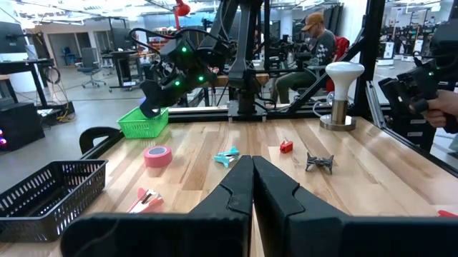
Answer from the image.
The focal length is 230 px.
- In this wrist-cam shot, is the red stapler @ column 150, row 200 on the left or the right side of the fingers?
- Left, as far as I can tell.
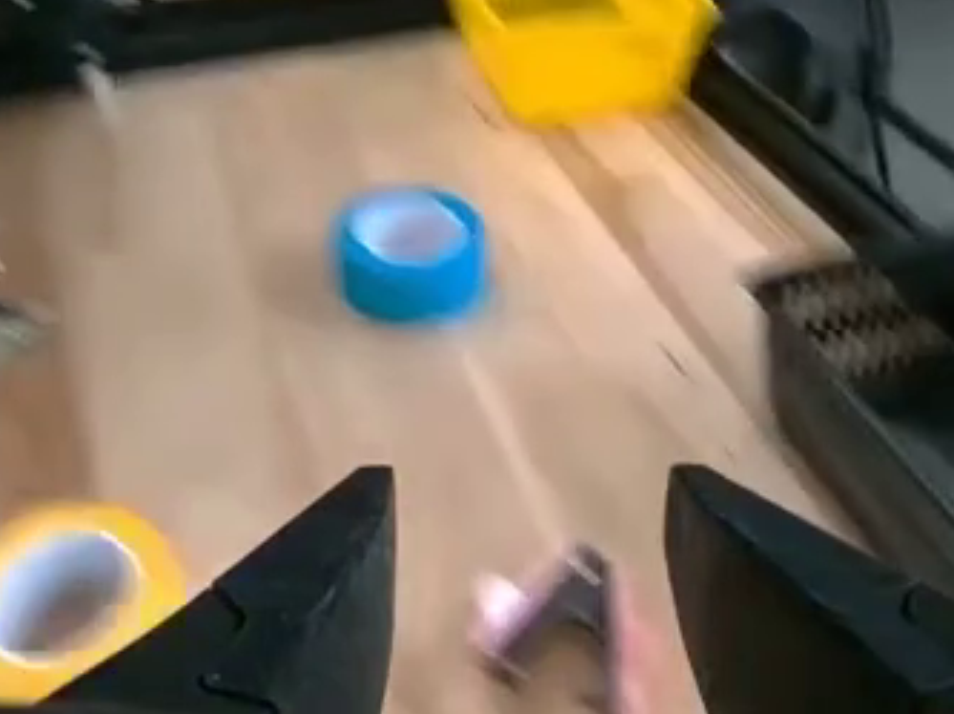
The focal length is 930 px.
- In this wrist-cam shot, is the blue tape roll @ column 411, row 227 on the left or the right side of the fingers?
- Left, as far as I can tell.
